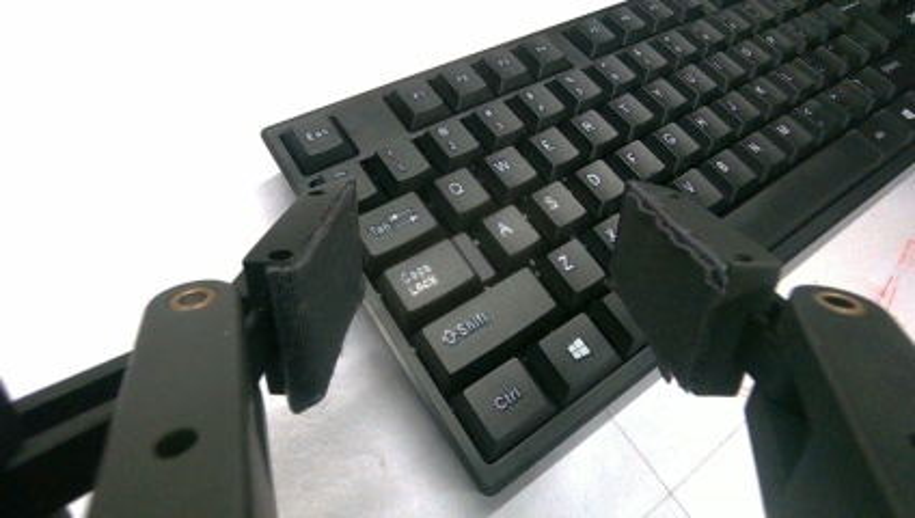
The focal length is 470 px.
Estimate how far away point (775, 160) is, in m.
0.168
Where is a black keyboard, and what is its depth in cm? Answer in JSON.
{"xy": [734, 102], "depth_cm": 18.0}
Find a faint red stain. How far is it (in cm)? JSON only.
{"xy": [907, 257], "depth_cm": 17.8}
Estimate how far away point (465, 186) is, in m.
0.144
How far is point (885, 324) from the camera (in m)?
0.062
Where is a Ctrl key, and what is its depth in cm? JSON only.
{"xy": [503, 406], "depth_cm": 11.4}
